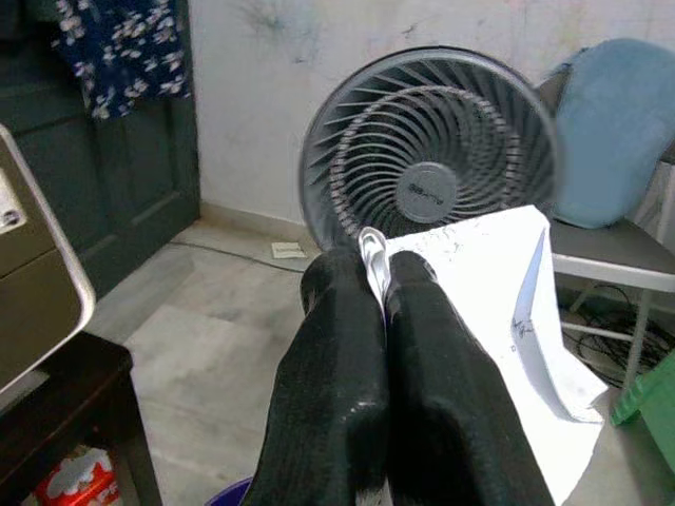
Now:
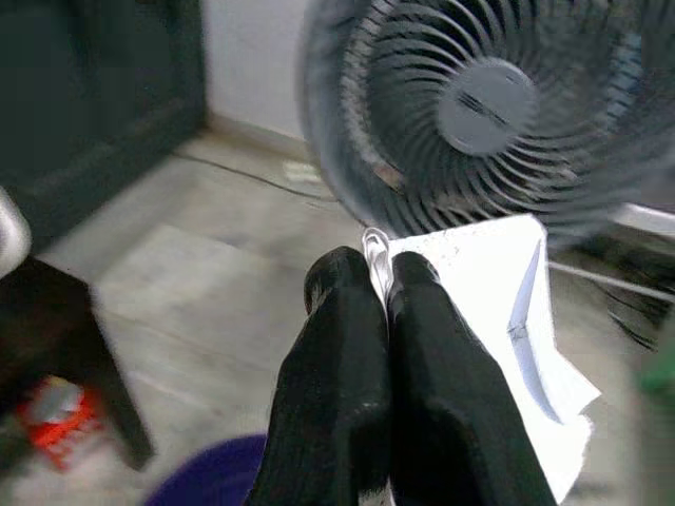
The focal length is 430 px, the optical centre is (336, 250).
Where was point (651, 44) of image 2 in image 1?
[525, 148]
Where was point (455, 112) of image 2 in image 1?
[407, 196]
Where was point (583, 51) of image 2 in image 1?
[485, 153]
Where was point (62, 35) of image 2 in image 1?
[82, 148]
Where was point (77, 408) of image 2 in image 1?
[97, 478]
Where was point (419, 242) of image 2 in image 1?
on the gripper
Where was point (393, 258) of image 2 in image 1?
on the gripper
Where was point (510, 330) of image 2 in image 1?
moved
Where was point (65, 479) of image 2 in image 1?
out of view
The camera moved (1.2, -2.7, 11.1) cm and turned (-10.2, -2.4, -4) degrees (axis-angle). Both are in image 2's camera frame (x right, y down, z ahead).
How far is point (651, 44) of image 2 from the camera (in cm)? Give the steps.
Match in image 1: (525, 148)
Lens distortion: small
Corrected for the turn = (525, 148) rotated by (10.2, 2.4, 4) degrees = (569, 75)
Shift in x = 569 - 651 = -82 px
Pixels from centre = 569 - 336 = 233 px
Depth = (focal length · move right - pixels from centre · move ahead) / shift = (430 · 1.2 - 233 · 11.1) / (-82) = (516 - 2586.3) / (-82) = -2070.3 / (-82) = 25.2 cm
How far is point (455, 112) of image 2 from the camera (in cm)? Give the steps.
Match in image 1: (407, 196)
Lens distortion: small
Corrected for the turn = (407, 196) rotated by (10.2, 2.4, 4) degrees = (435, 121)
Shift in x = 435 - 455 = -20 px
Pixels from centre = 435 - 336 = 99 px
Depth = (focal length · move right - pixels from centre · move ahead) / shift = (430 · 1.2 - 99 · 11.1) / (-20) = (516 - 1098.9) / (-20) = -582.9 / (-20) = 29.1 cm
